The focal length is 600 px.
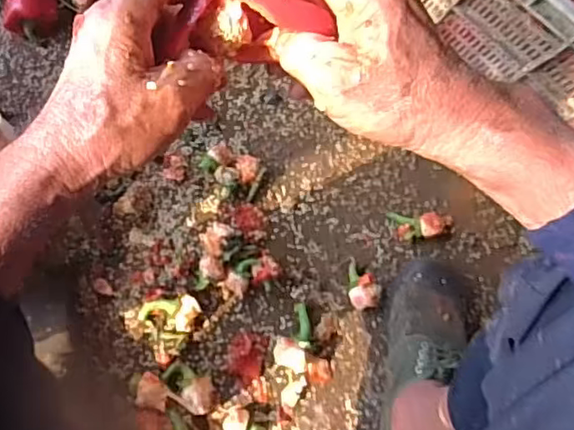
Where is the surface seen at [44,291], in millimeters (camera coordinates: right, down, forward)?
(-304, 98, 723)

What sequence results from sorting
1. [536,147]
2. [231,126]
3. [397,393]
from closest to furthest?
[536,147], [397,393], [231,126]

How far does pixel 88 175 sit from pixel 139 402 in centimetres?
50.5

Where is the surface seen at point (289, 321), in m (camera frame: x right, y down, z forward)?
(-0.005, 0.131, 0.794)

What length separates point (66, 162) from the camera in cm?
27.1

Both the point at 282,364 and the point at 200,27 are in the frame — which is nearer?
the point at 200,27

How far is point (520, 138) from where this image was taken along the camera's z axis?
12.17 inches

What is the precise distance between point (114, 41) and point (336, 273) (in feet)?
1.92

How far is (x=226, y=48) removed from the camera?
13.52 inches

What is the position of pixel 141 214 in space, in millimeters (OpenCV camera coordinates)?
(-196, 0, 785)

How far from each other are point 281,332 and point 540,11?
18.37 inches

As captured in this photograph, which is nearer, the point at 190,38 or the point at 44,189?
the point at 44,189

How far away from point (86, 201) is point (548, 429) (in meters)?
0.56

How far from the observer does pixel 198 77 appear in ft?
1.00

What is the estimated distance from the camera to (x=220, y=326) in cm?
77.7

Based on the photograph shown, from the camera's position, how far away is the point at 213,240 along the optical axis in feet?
2.51

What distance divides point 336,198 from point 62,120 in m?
0.60

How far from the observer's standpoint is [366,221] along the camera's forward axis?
2.777 feet

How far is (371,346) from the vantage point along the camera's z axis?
814 mm

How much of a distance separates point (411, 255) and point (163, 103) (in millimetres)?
612

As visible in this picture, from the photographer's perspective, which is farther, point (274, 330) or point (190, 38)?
point (274, 330)

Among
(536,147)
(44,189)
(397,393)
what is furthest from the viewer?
(397,393)

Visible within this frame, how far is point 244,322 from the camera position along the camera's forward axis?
0.78 meters
